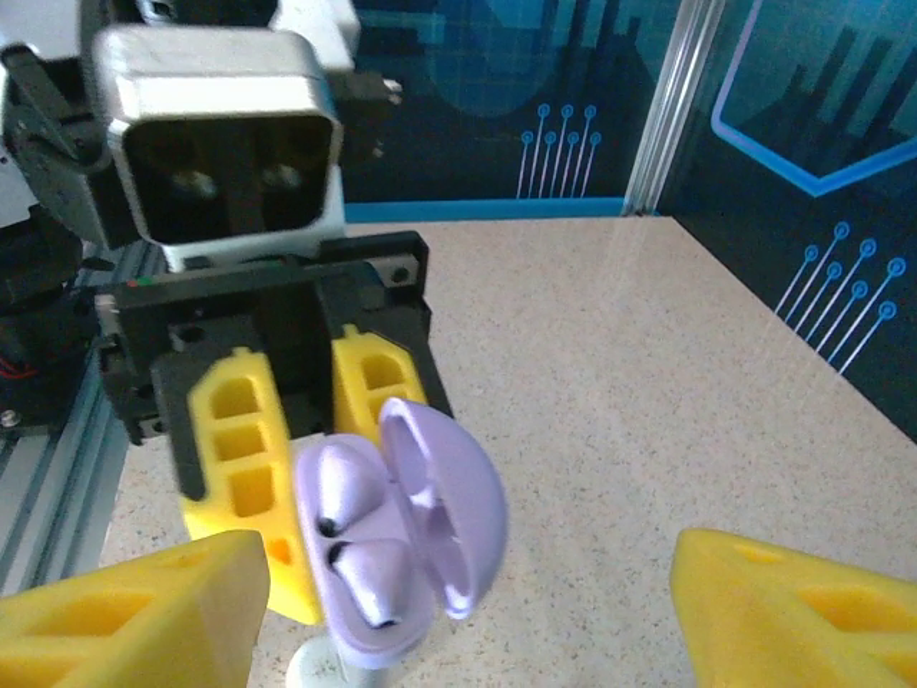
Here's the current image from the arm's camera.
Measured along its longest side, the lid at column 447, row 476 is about 4.0 cm.
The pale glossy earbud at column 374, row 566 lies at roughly 10.7 cm from the camera.
